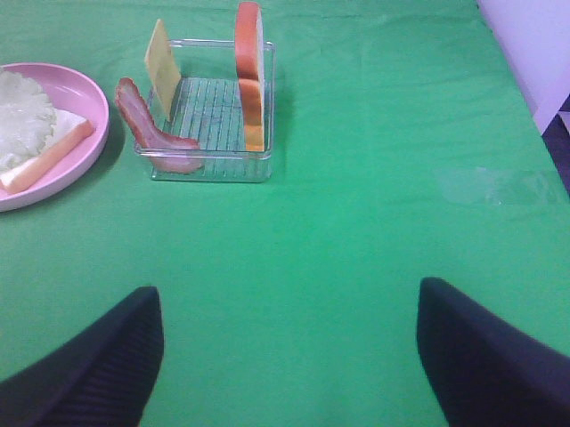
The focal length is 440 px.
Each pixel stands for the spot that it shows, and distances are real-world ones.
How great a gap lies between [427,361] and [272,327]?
0.26 m

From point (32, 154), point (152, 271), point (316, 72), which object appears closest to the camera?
point (152, 271)

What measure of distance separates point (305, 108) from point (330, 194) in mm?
133

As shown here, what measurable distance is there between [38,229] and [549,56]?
0.59 meters

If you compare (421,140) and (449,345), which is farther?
(421,140)

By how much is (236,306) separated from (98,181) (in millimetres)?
200

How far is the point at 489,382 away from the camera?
0.09 metres

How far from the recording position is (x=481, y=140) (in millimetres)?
508

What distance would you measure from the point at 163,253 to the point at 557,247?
1.196ft

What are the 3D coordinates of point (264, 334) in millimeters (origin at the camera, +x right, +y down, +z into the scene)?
(-17, 110, 360)

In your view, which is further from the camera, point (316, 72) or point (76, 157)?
point (316, 72)

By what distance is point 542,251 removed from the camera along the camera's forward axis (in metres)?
0.42

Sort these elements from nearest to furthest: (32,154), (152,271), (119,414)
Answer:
(119,414)
(152,271)
(32,154)

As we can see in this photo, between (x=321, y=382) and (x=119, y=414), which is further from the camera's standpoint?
(x=321, y=382)

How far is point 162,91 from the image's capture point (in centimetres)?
50.0

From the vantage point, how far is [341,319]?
1.212ft

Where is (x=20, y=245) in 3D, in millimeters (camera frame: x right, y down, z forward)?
(-238, 43, 403)

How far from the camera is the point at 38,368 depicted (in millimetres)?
79

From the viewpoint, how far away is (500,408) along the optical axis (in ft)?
0.27

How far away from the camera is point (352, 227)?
1.405 feet

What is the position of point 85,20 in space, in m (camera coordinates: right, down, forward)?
(-0.280, -0.248, 0.632)

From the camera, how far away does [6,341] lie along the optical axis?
0.35 metres

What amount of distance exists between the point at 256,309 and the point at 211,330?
4.0 centimetres
